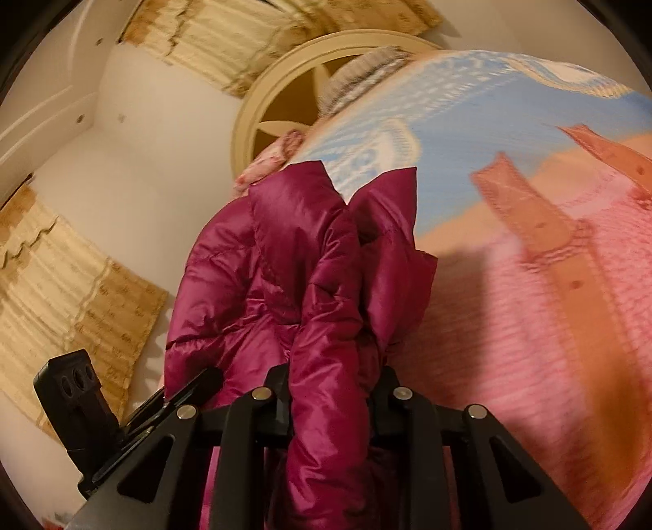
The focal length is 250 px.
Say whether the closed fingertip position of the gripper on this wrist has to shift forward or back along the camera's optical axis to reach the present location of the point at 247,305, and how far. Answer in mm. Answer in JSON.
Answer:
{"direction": "forward", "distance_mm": 61}

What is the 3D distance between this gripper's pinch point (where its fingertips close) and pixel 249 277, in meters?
0.095

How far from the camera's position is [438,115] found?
1.061ft

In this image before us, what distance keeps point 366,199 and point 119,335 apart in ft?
6.156

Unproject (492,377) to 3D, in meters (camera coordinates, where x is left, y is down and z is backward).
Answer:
(-0.086, 0.051, -0.104)

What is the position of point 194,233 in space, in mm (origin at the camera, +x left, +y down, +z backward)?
(1238, -432, -2050)

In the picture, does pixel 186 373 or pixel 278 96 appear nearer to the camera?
pixel 186 373

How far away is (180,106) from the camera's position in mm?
1369

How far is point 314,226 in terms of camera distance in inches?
4.21

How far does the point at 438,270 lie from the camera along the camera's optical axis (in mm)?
181

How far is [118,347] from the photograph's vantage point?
1.199 m

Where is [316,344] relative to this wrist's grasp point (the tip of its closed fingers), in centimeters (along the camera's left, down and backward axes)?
(0.6, -1.4, 4.4)

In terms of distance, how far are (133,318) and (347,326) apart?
1.916m

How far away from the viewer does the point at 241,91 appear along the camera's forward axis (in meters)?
1.308

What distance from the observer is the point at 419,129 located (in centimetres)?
34.1

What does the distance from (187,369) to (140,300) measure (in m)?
1.801

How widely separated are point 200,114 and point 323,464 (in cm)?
217.1

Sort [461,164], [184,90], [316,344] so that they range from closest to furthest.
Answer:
[316,344] → [461,164] → [184,90]

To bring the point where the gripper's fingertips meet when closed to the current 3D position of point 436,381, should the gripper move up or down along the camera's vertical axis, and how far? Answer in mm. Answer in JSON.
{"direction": "down", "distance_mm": 23}

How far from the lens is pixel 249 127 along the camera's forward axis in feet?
4.908

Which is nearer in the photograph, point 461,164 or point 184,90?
point 461,164

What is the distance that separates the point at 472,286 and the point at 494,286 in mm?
17

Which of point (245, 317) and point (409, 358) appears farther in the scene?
point (245, 317)

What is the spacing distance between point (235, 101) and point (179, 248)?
4.245 ft

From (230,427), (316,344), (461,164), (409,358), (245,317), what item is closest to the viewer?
(230,427)

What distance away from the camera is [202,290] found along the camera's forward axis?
0.188 m

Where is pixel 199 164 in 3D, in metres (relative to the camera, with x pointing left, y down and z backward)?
(1.119, -1.005, -1.784)
